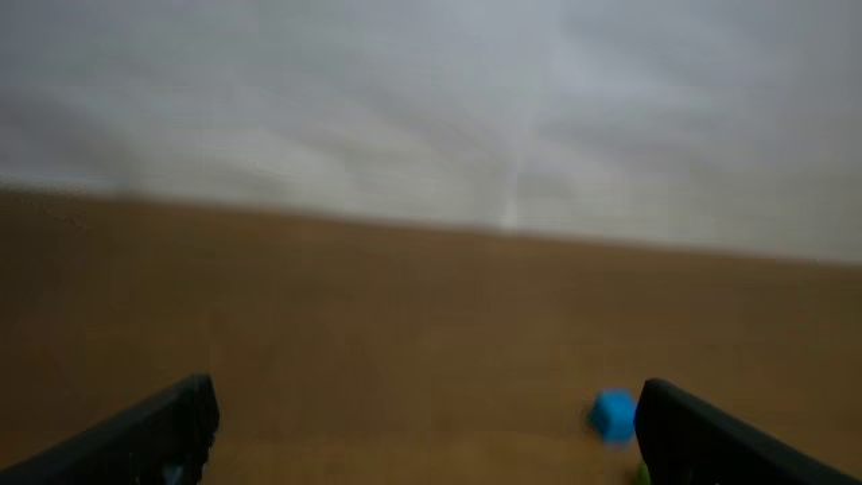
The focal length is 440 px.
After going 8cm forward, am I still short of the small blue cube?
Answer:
yes
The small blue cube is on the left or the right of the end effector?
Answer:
I'd say right.
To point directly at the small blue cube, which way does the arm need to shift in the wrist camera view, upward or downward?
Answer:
Camera frame says down.
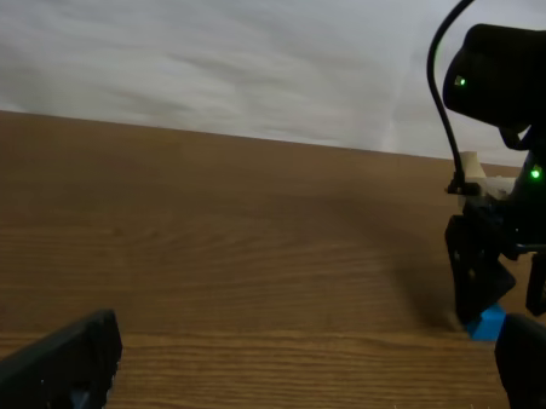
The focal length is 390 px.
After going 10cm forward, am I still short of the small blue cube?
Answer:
yes
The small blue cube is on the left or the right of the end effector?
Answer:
I'd say right.
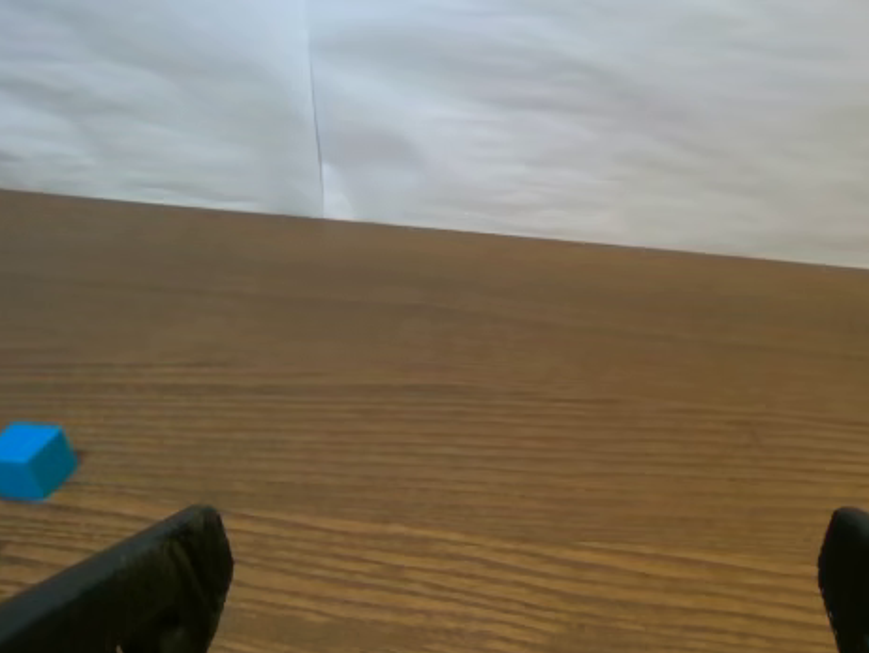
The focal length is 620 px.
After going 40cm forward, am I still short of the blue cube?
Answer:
no
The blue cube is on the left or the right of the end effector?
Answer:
I'd say left.
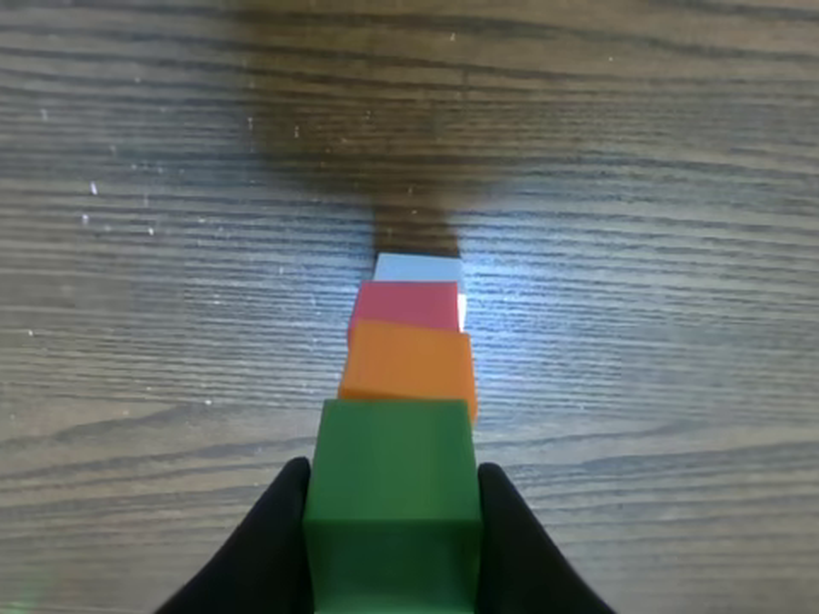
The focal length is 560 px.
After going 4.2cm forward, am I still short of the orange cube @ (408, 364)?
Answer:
no
